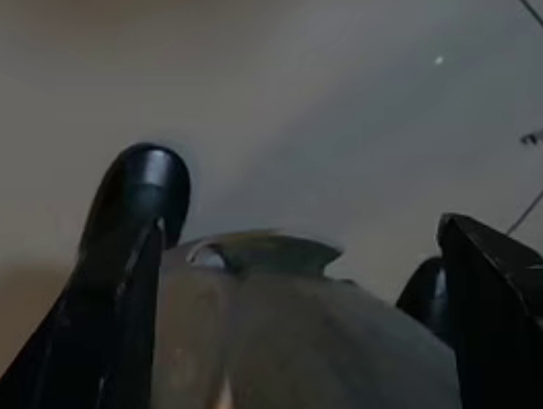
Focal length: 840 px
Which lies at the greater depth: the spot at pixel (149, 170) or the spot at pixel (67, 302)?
spot at pixel (149, 170)

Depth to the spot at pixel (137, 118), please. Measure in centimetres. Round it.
65

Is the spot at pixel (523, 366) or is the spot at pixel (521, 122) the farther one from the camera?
spot at pixel (521, 122)

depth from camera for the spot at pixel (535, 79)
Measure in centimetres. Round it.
75

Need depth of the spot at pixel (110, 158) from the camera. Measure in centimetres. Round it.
65

